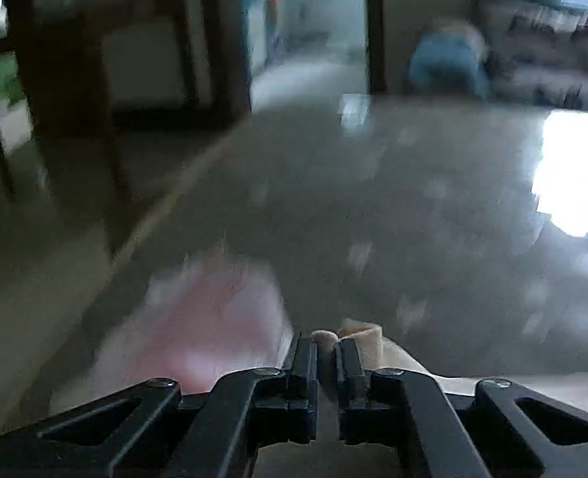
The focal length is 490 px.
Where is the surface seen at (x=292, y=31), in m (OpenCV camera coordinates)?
(-0.034, -1.901, 4.213)

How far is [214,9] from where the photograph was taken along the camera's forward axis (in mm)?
2143

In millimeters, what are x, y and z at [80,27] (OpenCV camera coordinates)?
(-791, -762, 1549)

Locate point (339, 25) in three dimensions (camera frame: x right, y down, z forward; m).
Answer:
(0.379, -1.887, 4.030)

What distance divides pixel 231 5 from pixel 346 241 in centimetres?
222.6

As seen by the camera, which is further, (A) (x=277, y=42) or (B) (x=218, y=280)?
(A) (x=277, y=42)

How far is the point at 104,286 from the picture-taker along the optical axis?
34.3cm

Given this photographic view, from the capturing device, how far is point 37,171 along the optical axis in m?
2.361

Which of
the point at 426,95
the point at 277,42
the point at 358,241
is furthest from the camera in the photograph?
the point at 277,42

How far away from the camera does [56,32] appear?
61.99 inches

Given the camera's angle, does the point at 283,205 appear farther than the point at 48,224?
No

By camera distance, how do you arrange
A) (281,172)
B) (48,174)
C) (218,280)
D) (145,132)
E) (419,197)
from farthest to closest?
(145,132) → (48,174) → (281,172) → (419,197) → (218,280)

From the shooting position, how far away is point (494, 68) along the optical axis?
155.6cm

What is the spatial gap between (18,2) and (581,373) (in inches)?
126.52

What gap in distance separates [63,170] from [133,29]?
80.6cm

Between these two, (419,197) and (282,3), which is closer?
(419,197)

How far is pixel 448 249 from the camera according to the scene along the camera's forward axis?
341mm

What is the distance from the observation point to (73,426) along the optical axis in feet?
0.257

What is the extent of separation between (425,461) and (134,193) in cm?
209.1

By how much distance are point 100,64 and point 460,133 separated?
5.183 ft

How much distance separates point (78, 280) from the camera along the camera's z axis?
1.553 meters

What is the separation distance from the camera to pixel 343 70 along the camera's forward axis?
3266mm

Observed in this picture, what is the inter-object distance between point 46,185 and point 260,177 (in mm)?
2123
